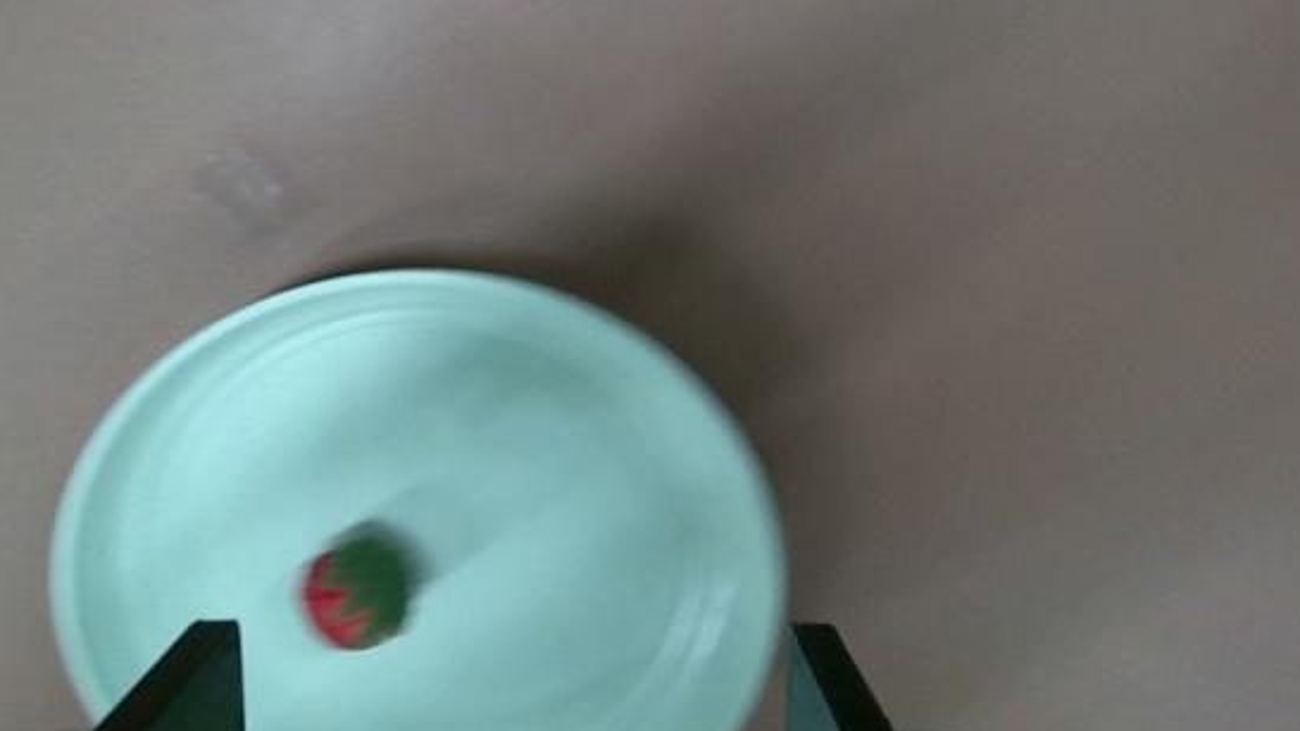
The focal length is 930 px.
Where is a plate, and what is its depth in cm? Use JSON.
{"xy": [570, 429], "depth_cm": 26.1}
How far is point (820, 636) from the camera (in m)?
0.142
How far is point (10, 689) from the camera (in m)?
0.284
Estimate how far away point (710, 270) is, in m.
0.256
